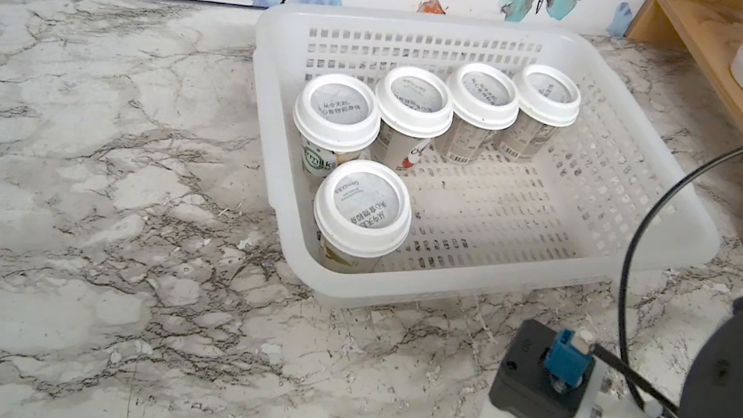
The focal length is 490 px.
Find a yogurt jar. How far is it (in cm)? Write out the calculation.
Location: (362, 215)
Opposite edges: (315, 223), (409, 207)
Size in pixels = √((409 - 315)² + (223 - 207)²) = 95 px
Physical size ≈ 6.5 cm
Distance = focal length · physical size / size in pixels = 490 · 6.5 / 95 = 33.5 cm
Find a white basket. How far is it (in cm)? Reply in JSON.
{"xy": [533, 225], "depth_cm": 48.3}
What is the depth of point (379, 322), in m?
0.389
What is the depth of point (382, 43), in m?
0.464
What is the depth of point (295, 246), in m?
0.290
